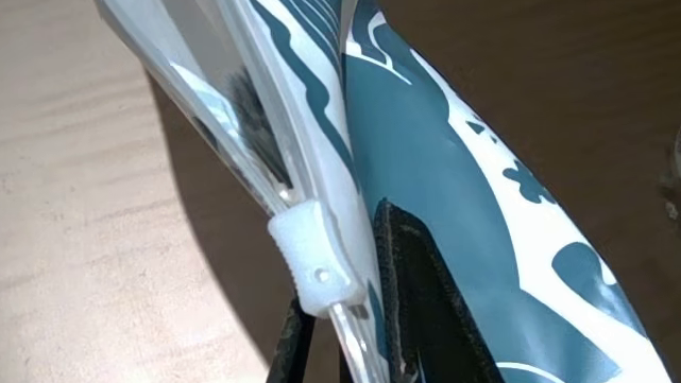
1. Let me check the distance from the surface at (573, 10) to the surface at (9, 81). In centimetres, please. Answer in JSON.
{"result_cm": 26.5}
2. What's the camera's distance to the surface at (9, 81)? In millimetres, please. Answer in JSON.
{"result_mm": 318}
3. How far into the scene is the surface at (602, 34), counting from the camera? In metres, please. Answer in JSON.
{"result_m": 0.321}
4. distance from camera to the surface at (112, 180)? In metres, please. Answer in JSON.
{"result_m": 0.288}
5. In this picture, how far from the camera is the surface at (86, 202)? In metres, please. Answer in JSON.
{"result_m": 0.283}
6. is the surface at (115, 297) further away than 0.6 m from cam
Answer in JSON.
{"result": false}
